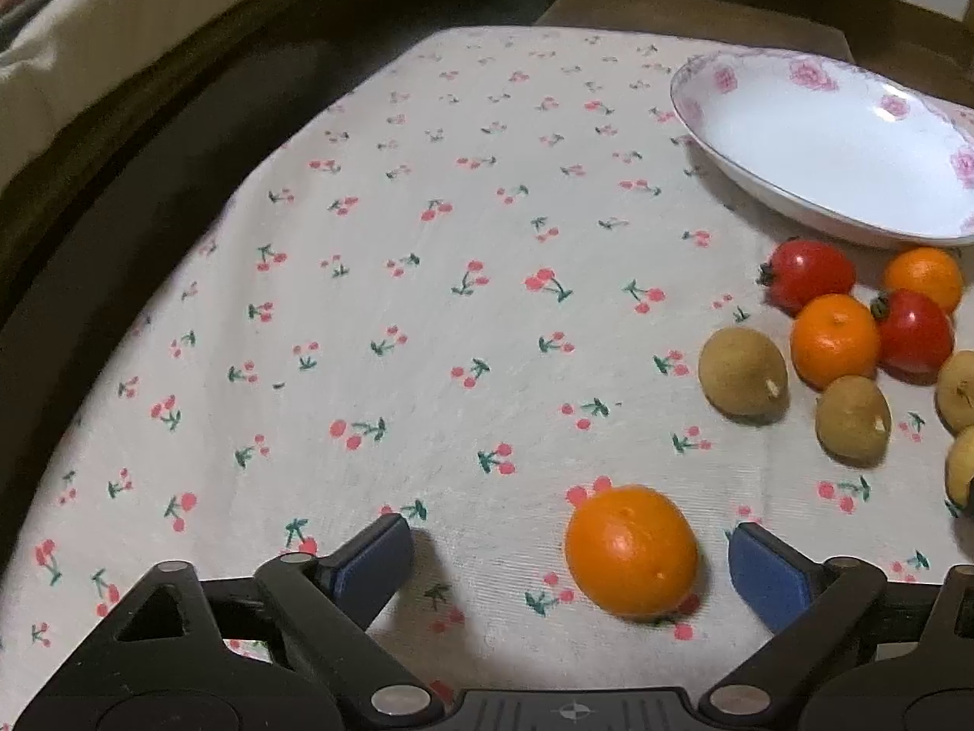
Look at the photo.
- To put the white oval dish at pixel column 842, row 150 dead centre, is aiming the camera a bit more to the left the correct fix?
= no
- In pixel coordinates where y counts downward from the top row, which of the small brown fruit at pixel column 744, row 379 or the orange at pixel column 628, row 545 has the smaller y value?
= the small brown fruit
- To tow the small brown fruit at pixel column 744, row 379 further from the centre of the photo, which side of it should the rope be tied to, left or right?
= right
